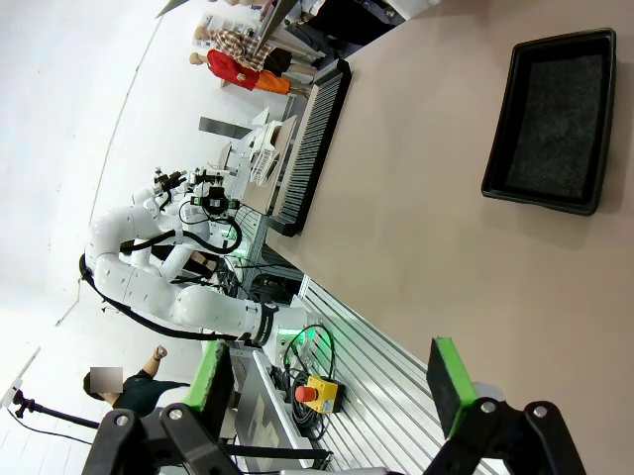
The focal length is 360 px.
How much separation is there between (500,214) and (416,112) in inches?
10.80

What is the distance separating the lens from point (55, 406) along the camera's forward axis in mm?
2459

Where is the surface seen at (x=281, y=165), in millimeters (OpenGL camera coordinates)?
(-204, 445, -1946)

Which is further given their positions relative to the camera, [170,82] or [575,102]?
[170,82]

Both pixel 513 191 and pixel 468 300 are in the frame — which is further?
pixel 468 300

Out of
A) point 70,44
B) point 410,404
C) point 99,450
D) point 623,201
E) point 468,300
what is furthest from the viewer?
point 70,44

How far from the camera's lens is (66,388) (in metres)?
2.77

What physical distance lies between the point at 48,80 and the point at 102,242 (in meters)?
5.02

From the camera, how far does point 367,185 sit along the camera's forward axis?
647 mm

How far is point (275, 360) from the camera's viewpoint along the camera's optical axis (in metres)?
1.03

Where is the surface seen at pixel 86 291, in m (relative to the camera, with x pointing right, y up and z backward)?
(-3.738, -0.739, -4.879)

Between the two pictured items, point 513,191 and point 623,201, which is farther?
point 513,191

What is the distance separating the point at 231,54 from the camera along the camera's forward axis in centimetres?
360.3

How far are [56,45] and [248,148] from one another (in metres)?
3.92

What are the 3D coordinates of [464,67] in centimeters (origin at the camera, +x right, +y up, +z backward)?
(21.7, 26.5, -45.5)

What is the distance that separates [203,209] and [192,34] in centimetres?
468.8

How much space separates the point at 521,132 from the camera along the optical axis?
1.065ft

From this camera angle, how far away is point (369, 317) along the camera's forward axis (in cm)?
53.7

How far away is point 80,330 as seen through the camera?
3.96 metres

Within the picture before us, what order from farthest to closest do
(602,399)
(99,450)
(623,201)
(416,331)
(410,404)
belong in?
(410,404) → (416,331) → (623,201) → (602,399) → (99,450)

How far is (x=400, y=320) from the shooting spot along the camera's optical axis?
0.47 metres

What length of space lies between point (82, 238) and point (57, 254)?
20.38 inches

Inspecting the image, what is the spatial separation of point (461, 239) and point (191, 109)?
5.24 metres
